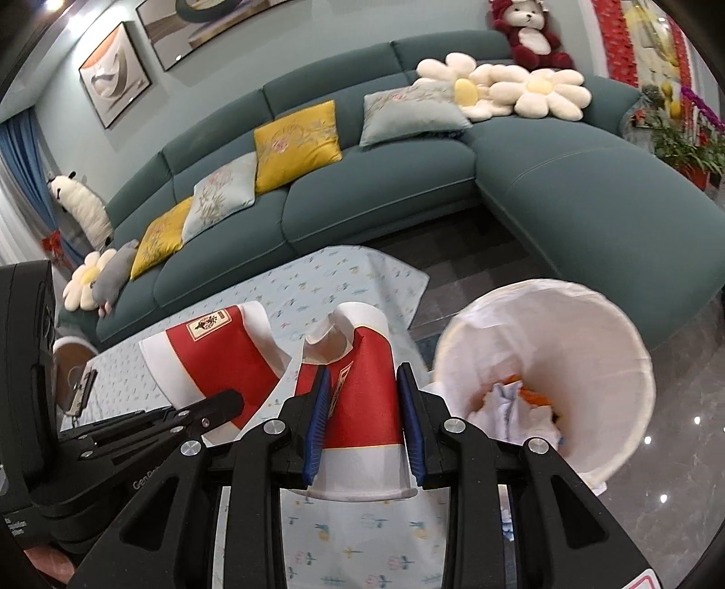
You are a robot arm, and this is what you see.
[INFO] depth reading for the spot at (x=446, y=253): 41.5 in
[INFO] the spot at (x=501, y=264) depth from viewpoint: 36.3 in
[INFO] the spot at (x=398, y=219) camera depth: 36.4 in
